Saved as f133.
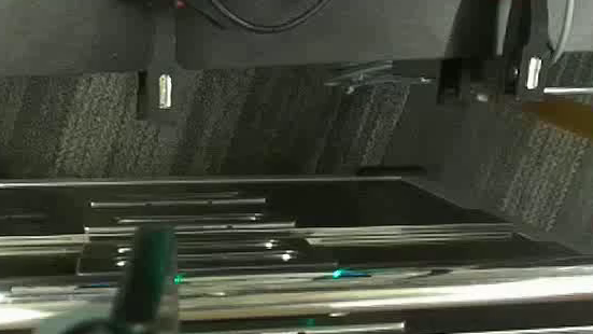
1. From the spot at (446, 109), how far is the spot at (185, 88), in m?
0.44 m
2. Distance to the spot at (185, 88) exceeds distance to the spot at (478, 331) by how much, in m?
0.76 m
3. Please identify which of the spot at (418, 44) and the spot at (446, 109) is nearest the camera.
the spot at (418, 44)
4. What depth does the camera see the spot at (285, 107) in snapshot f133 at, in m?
1.26 m
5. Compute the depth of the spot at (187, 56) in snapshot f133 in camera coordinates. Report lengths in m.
0.48 m
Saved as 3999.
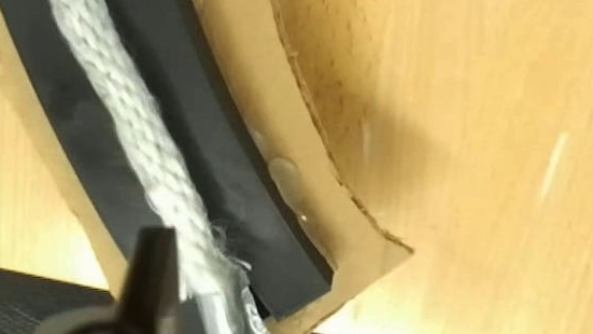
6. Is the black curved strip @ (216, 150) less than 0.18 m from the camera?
no
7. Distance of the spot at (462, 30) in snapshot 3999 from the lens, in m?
0.34 m
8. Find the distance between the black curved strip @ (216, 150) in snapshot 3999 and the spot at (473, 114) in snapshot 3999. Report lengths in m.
0.12 m
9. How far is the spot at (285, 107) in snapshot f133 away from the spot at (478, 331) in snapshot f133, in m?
0.83 m
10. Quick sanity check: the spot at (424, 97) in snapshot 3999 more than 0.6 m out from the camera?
no
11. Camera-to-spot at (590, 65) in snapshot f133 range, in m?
1.36 m
